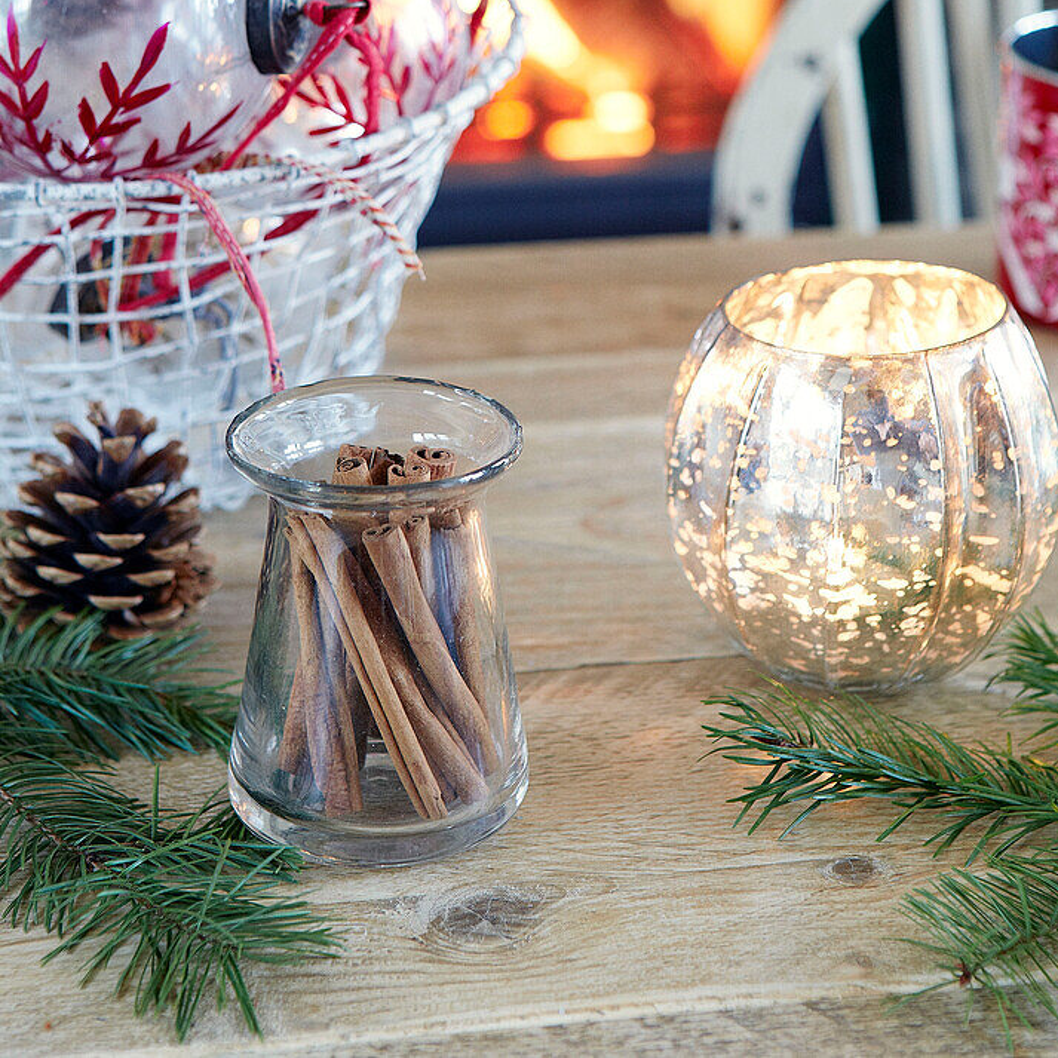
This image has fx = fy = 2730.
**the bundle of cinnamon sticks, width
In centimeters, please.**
That'd be about 4.4 cm.

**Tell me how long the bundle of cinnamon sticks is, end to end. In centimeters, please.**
It measures roughly 9.3 cm.

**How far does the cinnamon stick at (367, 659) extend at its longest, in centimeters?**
around 8.3 cm

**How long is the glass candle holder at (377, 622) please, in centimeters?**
It comes to about 12.3 cm.

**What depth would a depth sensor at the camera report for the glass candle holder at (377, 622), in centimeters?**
Around 68.3 cm.

